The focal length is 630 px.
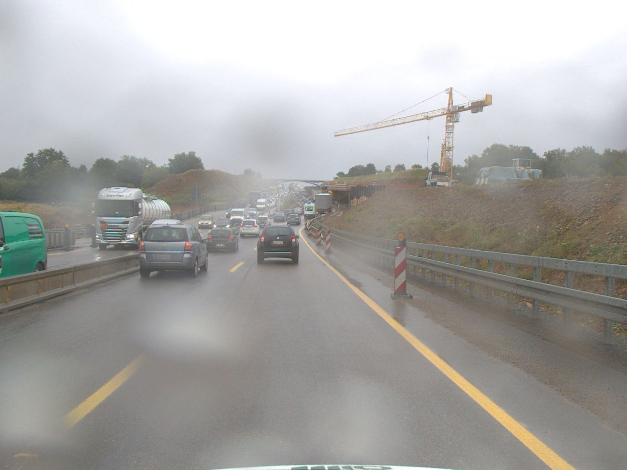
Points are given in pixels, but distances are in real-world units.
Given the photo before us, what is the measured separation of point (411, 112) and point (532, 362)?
820 cm

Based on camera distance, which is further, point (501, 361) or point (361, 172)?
point (361, 172)

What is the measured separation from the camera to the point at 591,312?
364 inches

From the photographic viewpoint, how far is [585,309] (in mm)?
9411

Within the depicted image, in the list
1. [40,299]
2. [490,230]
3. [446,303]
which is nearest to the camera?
[40,299]

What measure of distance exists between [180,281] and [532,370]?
41.8 ft

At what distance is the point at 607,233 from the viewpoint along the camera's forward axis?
22840 mm

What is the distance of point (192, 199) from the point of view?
18909 millimetres

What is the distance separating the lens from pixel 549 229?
27.7 m

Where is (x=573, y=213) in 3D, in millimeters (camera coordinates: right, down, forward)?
(11151, -868, 27235)

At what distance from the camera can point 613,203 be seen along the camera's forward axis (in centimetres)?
2539

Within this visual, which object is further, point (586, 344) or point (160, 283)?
point (160, 283)

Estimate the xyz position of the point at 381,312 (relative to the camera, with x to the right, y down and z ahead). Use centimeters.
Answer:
(130, 141, 1209)

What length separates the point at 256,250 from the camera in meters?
26.5

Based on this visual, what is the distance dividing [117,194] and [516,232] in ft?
77.2

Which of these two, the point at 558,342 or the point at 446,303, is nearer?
the point at 558,342

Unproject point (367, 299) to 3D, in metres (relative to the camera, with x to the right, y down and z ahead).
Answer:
(1.27, 1.43, 14.82)

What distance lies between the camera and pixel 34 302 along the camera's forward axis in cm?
1238

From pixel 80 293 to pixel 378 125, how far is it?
8030mm

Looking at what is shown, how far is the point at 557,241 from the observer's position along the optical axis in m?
22.9

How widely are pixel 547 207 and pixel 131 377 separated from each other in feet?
91.3

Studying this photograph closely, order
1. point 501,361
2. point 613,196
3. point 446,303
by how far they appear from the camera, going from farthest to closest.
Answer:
point 613,196
point 446,303
point 501,361

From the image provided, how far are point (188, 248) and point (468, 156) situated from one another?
8629 mm
